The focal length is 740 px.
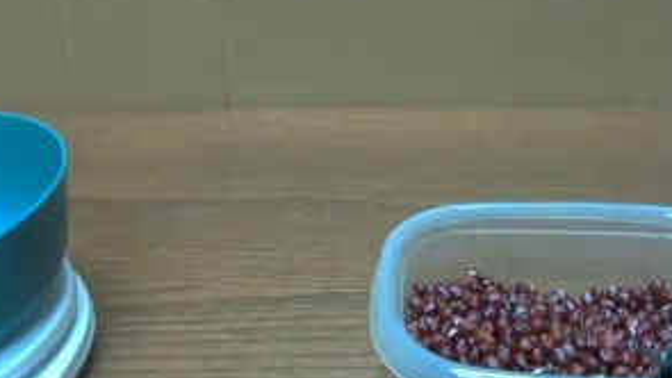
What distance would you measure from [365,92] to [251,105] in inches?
4.03

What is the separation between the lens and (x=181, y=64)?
2.095 feet

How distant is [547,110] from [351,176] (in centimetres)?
19.1

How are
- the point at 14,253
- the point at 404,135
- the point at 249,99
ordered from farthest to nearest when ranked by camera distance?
1. the point at 249,99
2. the point at 404,135
3. the point at 14,253

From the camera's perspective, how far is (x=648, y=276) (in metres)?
0.35

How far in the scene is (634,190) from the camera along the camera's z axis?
499 mm

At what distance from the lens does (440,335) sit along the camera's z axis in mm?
307

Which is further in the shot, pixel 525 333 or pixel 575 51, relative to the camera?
pixel 575 51

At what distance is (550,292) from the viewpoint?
0.35 metres

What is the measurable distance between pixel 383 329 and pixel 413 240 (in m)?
0.07

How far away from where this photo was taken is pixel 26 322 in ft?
1.05

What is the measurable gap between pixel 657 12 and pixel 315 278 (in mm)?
352

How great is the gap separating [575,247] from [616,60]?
0.30m

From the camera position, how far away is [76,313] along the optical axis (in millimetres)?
364

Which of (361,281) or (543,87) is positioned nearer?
(361,281)

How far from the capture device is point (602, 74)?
0.60 meters

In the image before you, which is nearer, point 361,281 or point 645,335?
point 645,335

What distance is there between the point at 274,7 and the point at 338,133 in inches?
4.67

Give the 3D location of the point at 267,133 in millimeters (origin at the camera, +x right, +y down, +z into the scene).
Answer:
(-56, -46, 602)

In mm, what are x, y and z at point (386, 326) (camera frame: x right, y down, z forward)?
(18, 50, 280)

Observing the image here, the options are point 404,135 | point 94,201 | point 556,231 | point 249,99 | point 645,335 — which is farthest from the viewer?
point 249,99

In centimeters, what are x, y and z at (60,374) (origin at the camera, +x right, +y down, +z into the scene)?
(-12.7, 8.5, 33.8)

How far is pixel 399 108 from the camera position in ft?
2.08
